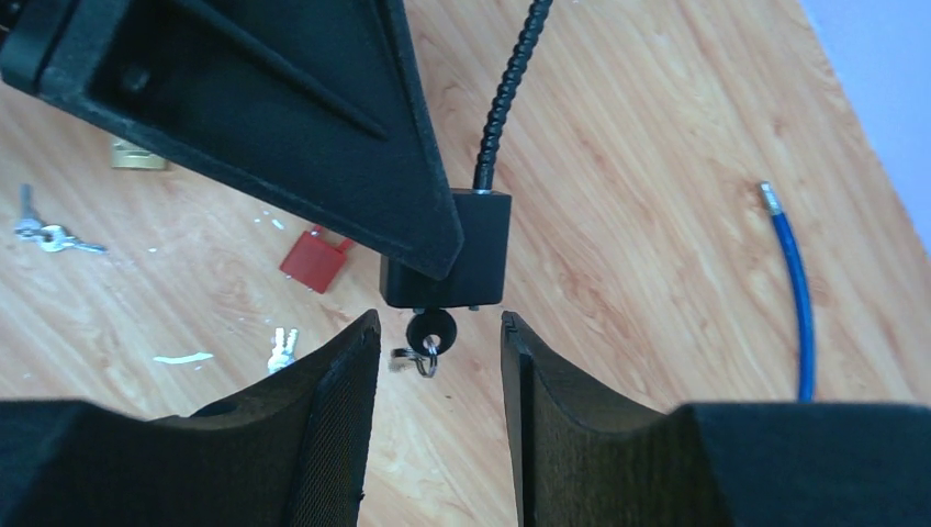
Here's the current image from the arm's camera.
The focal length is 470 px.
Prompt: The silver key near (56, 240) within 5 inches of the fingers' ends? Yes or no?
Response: no

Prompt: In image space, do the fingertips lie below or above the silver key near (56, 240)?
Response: below

